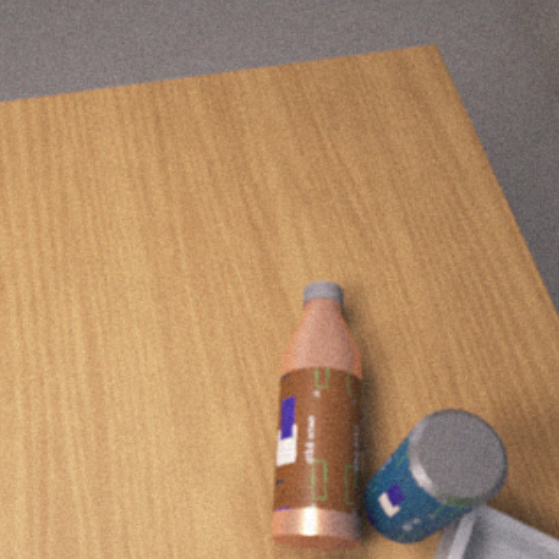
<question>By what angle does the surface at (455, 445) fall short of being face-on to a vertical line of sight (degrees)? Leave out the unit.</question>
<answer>0</answer>
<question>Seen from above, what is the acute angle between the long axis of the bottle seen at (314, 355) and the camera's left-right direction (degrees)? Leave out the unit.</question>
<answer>87</answer>
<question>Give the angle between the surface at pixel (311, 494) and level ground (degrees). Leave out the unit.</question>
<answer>14</answer>
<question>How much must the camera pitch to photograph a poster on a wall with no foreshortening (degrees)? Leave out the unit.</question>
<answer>61</answer>
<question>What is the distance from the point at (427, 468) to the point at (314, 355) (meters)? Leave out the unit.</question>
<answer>0.13</answer>
